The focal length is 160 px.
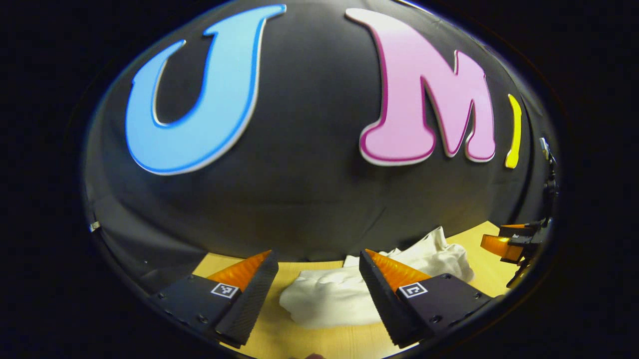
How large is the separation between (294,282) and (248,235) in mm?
168

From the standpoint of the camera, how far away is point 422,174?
0.710ft

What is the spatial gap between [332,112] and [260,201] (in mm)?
176

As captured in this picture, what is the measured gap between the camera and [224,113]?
0.153 m

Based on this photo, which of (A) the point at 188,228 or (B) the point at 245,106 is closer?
(B) the point at 245,106

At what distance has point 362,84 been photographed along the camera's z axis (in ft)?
0.482

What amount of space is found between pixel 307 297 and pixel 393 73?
461 mm

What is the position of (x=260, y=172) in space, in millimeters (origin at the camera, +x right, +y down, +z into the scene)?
(-79, -17, 205)

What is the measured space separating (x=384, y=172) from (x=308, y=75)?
175 mm

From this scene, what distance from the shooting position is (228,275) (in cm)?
8.0

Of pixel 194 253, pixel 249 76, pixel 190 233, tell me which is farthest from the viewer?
pixel 194 253

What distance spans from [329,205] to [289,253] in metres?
0.198

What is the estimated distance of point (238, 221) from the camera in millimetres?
263

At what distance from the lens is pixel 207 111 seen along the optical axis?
0.147 metres

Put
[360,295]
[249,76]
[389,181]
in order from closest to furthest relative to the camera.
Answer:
[249,76]
[389,181]
[360,295]

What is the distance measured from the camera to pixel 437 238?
30.9 cm

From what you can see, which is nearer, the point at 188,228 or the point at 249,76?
the point at 249,76

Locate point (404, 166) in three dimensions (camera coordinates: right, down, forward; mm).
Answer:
(122, -27, 207)

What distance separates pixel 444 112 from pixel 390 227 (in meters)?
0.255

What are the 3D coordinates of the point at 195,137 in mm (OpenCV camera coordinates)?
(-170, -72, 162)

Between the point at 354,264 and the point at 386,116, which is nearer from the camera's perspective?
the point at 386,116

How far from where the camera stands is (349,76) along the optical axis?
14.1 cm

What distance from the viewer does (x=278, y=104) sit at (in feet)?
0.521
